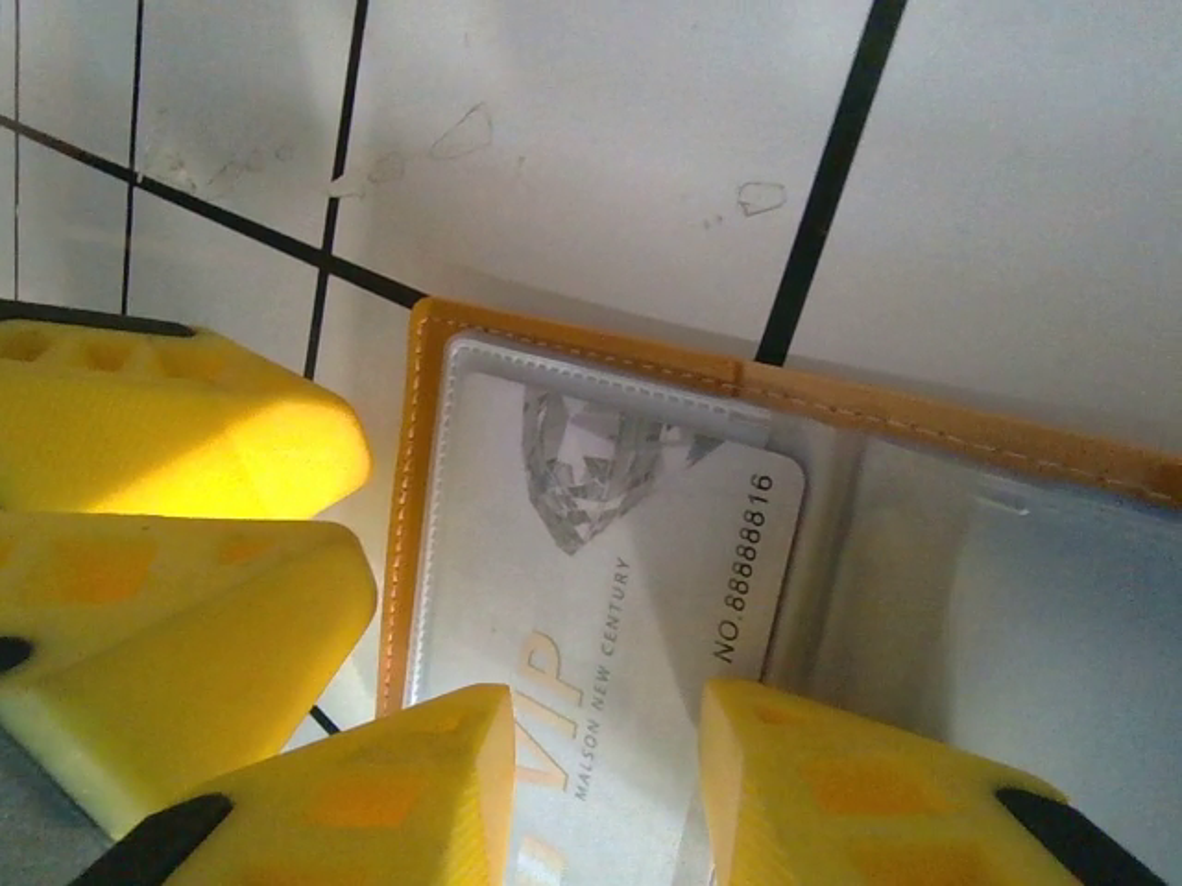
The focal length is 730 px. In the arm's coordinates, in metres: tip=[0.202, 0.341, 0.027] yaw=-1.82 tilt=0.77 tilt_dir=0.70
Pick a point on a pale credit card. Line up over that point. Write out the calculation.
Pale credit card: at (628, 554)
Spot straight below the gripper: (641, 700)
Offset right in the image: about -0.001 m
Offset up in the image: about 0.020 m
Image right, in the arm's axes = (cos(yaw), sin(yaw)) = (cos(-1.82), sin(-1.82)) = (-0.247, -0.969)
Image up, in the arm's axes = (-sin(yaw), cos(yaw)) = (0.969, -0.247)
Move = offset right * image right + offset up * image up = -0.001 * (-0.247, -0.969) + 0.020 * (0.969, -0.247) = (0.020, -0.004) m
Target = tip + move = (0.202, 0.341) + (0.020, -0.004) = (0.222, 0.337) m
Distance to move = sqrt(0.020^2 + (-0.004)^2) = 0.02040 m
Lined up to begin with (within 0.02 m)? 0.02040 >= 0.02, so no
